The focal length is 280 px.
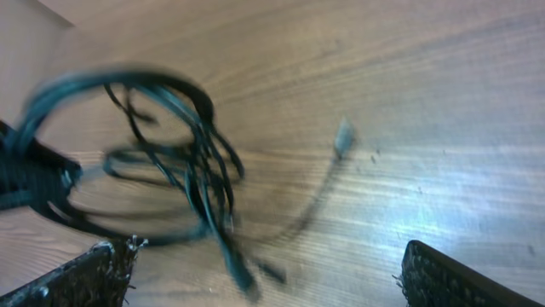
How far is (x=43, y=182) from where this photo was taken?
13.5 cm

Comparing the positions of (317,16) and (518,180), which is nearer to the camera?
(518,180)

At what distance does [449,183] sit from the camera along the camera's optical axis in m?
0.224

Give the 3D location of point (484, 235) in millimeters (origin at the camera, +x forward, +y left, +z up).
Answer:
(203, -159, -62)

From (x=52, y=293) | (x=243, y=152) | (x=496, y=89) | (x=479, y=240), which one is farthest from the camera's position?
(x=243, y=152)

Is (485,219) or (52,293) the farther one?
(485,219)

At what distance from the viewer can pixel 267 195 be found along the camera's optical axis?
0.996 ft

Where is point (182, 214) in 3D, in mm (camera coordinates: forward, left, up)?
(356, 113, -80)

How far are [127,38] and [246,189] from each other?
49.2 centimetres

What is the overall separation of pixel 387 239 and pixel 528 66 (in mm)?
180

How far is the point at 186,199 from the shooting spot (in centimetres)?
36.1

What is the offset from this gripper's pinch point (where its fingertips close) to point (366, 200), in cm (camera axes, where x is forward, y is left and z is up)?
(15.7, -8.8, -0.9)

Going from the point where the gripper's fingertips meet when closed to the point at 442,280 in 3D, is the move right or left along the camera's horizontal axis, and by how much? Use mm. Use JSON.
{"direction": "right", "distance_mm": 47}

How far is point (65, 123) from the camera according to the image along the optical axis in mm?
618

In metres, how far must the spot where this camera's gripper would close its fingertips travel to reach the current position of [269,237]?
0.199

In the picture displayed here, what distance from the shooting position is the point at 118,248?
3.41 inches

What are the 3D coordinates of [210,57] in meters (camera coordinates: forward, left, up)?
(0.430, 0.093, 0.148)

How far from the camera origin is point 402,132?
0.254 meters

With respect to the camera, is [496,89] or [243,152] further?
[243,152]

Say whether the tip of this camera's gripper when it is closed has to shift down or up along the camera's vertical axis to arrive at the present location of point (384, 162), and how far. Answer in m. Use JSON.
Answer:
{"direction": "up", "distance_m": 0.025}

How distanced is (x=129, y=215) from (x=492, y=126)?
1.464ft

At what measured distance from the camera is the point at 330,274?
0.810 ft

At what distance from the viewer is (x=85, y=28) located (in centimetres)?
74.5

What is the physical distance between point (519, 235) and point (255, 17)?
0.389m

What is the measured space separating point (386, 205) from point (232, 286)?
0.178 metres

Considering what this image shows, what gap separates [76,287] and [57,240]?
0.541 metres

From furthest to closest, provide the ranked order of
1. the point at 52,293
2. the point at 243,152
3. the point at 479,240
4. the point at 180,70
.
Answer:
1. the point at 180,70
2. the point at 243,152
3. the point at 479,240
4. the point at 52,293
